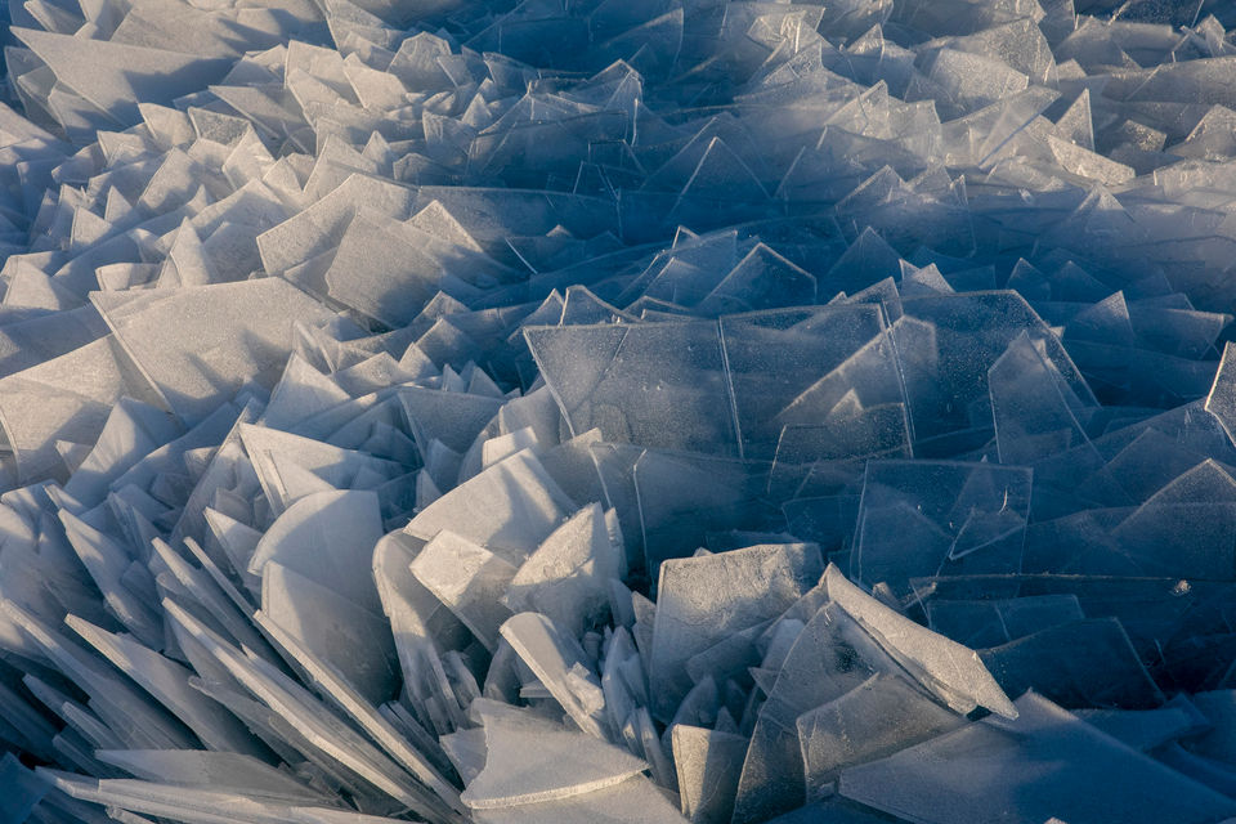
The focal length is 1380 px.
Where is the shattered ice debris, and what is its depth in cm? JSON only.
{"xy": [542, 764], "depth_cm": 198.3}
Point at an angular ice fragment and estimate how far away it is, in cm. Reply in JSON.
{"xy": [207, 337], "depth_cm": 286.5}
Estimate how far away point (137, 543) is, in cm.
247.9
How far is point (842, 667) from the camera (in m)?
2.001
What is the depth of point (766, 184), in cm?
322.8
